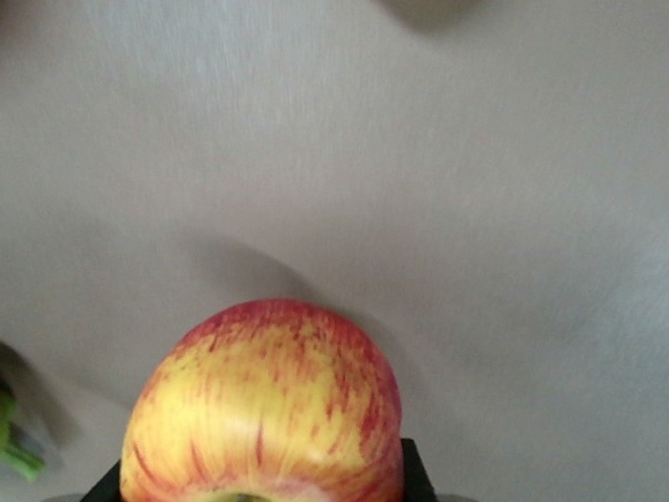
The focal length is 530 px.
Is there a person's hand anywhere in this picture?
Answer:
No, there is no hand in view.
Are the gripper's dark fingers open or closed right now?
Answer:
Open, spread apart
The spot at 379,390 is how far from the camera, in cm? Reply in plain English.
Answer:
It's 11.7 centimetres away.
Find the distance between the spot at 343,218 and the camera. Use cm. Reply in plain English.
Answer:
17.1 centimetres, roughly.
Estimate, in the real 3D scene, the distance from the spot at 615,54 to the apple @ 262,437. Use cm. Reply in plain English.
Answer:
I get 14.6 centimetres.
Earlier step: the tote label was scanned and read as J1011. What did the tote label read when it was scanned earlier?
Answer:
The tote label read J1011.
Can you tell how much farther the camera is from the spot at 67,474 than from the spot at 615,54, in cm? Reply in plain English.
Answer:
Roughly 3.3 centimetres.
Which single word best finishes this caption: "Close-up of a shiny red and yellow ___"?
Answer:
Apple
